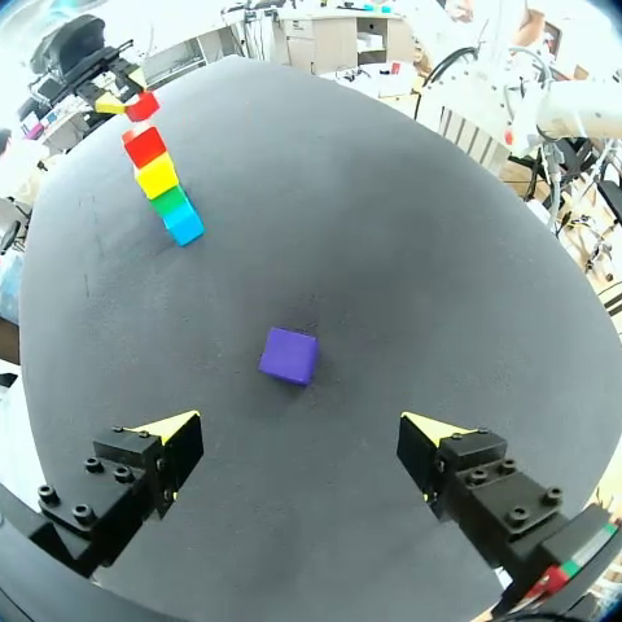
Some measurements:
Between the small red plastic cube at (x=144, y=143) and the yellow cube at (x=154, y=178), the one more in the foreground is the small red plastic cube.
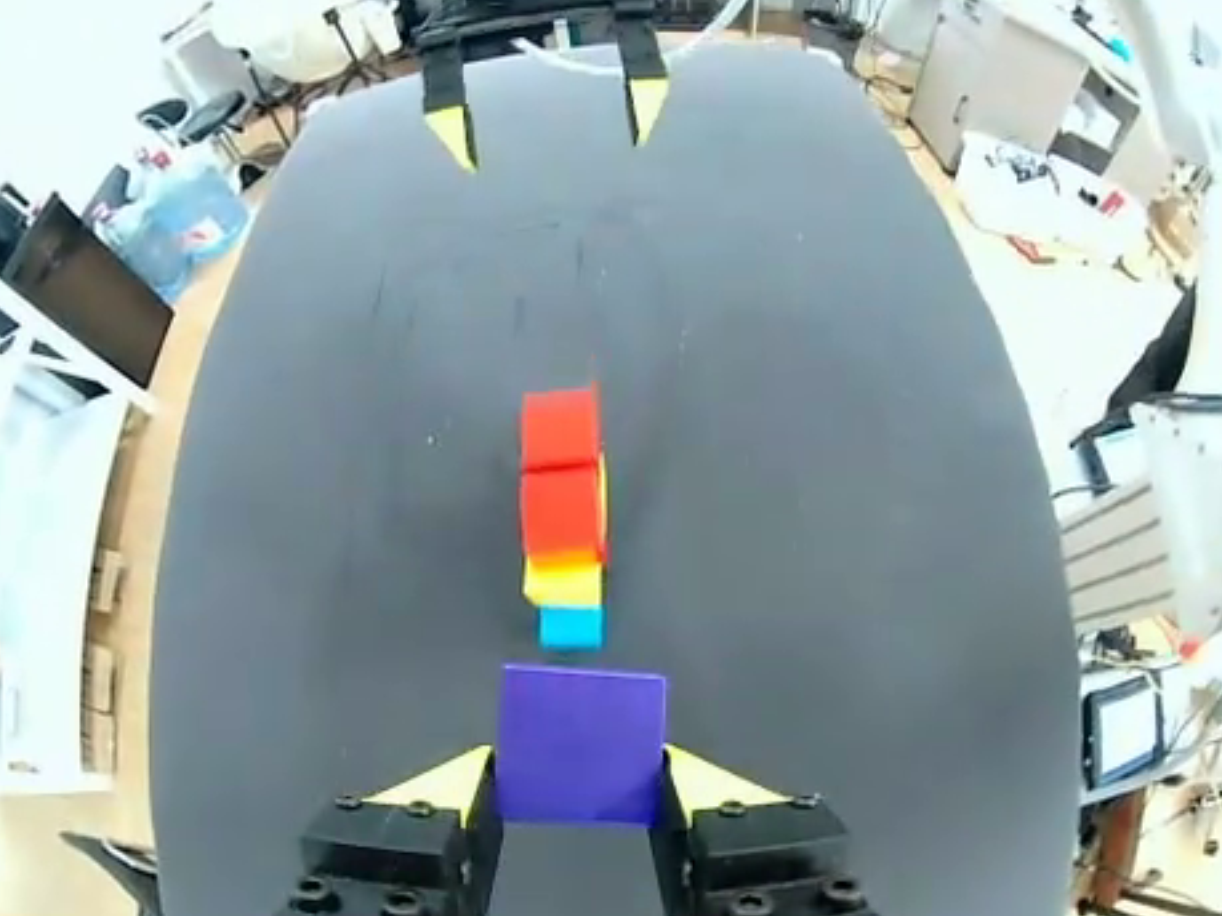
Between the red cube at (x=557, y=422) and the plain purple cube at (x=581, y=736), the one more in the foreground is the plain purple cube.
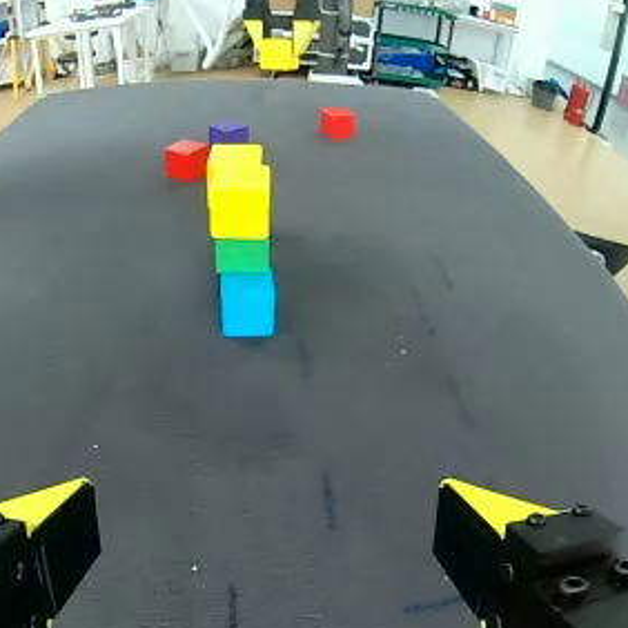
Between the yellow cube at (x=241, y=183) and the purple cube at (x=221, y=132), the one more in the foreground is the yellow cube.
